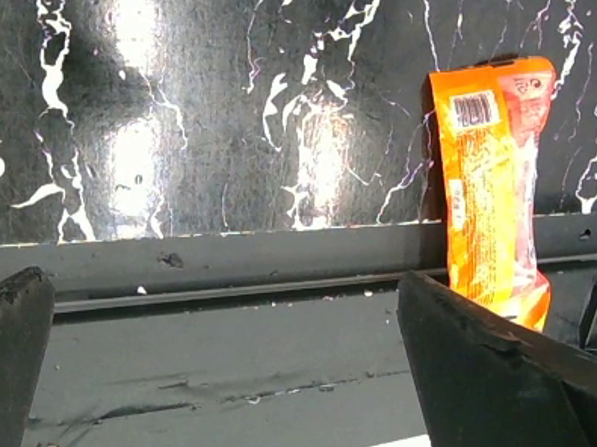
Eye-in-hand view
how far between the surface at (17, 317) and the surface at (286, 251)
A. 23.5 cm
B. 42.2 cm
A
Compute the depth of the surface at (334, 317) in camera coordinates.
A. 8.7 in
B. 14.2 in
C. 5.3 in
B
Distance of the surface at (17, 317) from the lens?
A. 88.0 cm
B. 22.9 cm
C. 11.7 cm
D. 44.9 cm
C
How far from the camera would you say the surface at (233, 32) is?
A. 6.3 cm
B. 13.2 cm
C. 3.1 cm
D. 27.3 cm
D
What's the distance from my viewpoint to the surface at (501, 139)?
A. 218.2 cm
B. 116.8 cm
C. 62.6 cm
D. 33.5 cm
D
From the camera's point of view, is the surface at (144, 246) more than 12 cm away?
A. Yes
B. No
A
